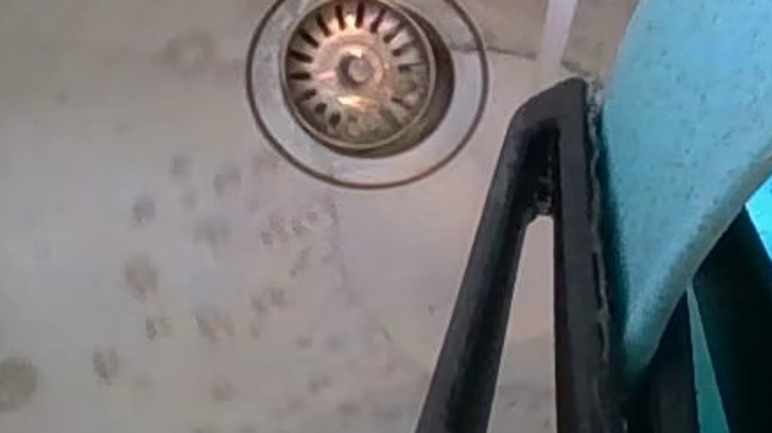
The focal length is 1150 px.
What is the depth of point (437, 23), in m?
0.572
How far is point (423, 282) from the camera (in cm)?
53.3
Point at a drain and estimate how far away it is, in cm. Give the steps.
Pixel: (363, 48)
Edges: (249, 77), (485, 77)
Size in the image = 485 − 249 = 236 px
Actual size ≈ 11.5 cm
Distance = focal length × actual size / size in the image = 1150 × 11.5 / 236 = 56.0 cm
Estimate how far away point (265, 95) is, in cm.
55.1
